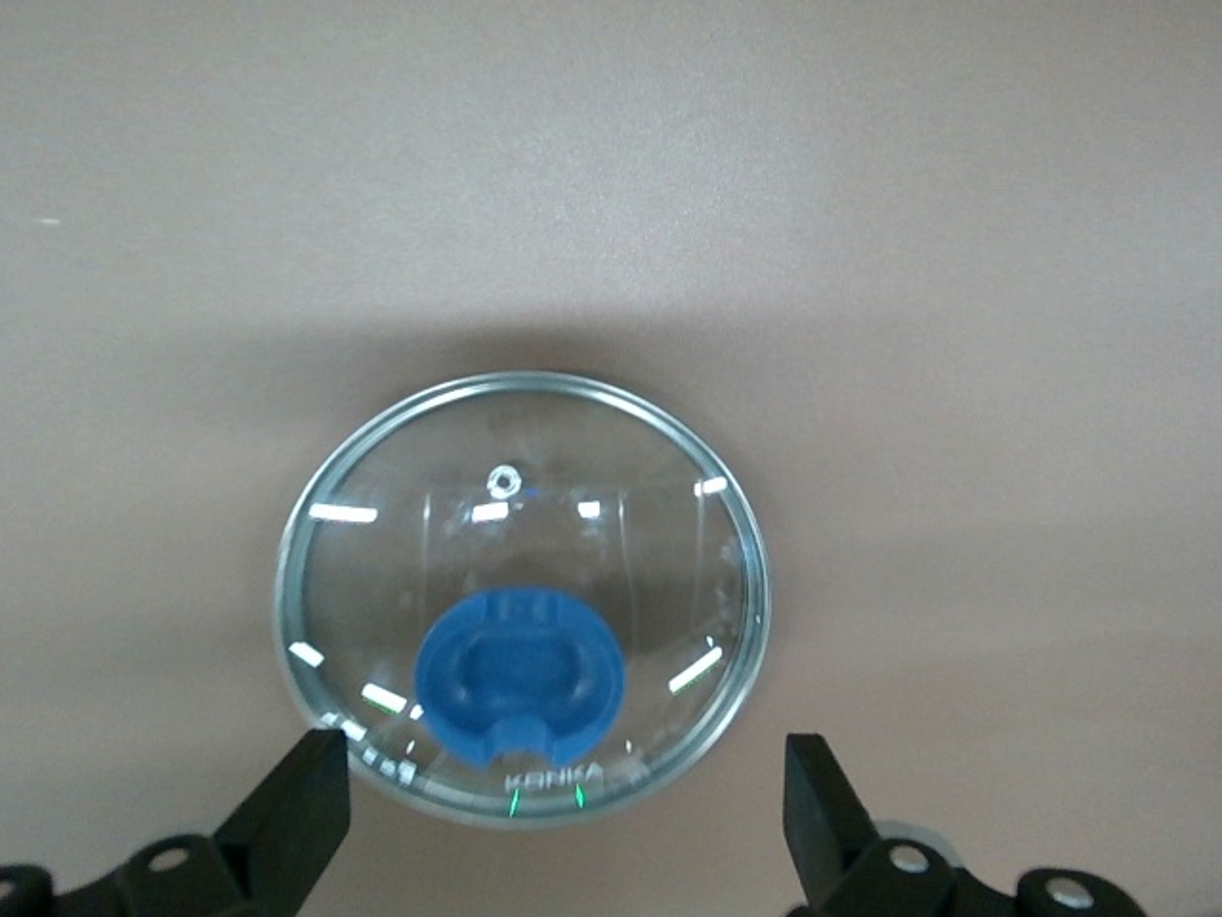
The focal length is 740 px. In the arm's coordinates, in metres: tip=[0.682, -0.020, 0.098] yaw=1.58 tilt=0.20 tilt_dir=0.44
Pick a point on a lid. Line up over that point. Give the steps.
Lid: pixel (524, 572)
Where the gripper would land: (566, 633)
Offset right in the picture ≈ -0.014 m
Offset up in the picture ≈ -0.001 m
Picture right, in the arm's axes = (cos(yaw), sin(yaw)) = (cos(1.58), sin(1.58)) = (-0.009, 1.000)
Picture up, in the arm's axes = (-sin(yaw), cos(yaw)) = (-1.000, -0.009)
Move = offset right × picture right + offset up × picture up = -0.014 × (-0.009, 1.000) + (-0.001) × (-1.000, -0.009) = (0.001, -0.014) m
New position = tip + move = (0.682, -0.020) + (0.001, -0.014) = (0.683, -0.034) m
Distance to move = √(0.001² + (-0.014)²) = 0.014 m
Lined up already (within 0.02 m)? 0.014 < 0.02, so yes
